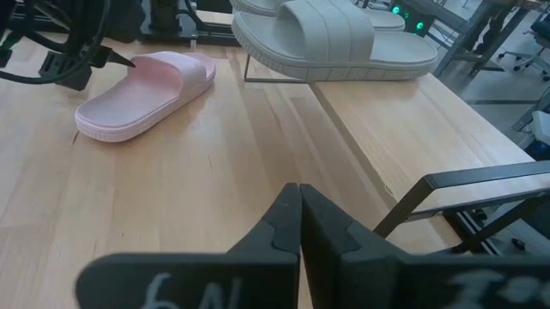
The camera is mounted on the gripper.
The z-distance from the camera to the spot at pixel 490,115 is 2706 mm.
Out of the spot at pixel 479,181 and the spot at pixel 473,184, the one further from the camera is the spot at pixel 473,184.
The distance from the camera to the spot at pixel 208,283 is 34 mm.
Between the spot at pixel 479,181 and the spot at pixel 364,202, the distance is 205 mm.
